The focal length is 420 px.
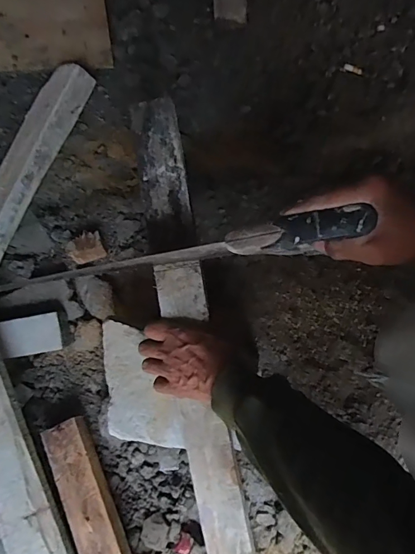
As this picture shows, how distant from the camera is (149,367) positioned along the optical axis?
481 millimetres

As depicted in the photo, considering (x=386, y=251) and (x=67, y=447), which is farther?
(x=67, y=447)

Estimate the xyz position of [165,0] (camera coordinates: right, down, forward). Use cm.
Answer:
(-7.3, -48.6, 73.1)

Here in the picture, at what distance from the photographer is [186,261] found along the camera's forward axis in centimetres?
48.6

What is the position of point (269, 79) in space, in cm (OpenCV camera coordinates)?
(10.2, -32.5, 68.4)

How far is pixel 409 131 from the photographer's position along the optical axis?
65.4 centimetres

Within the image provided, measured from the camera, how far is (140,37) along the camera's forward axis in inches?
28.00

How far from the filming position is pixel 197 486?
0.487 meters

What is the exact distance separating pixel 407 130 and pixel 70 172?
540 millimetres

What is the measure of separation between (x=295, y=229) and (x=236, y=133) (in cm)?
35.3

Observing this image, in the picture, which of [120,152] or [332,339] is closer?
[332,339]

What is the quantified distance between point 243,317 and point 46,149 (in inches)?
15.30

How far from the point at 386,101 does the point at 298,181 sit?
0.190 metres

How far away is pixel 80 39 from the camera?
2.261 ft

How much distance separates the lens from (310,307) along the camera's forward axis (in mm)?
613

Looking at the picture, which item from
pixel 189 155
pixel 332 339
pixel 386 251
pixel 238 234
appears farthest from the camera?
pixel 189 155

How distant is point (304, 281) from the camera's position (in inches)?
24.51

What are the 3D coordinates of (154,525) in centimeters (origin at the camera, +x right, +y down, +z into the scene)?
(-7.3, 34.0, 56.9)

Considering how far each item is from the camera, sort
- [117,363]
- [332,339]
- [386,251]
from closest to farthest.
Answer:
[386,251] < [117,363] < [332,339]

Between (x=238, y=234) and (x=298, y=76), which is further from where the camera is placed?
(x=298, y=76)

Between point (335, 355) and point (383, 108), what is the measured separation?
1.297 ft

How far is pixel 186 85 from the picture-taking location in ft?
2.285

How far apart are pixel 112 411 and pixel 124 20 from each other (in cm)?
64.6
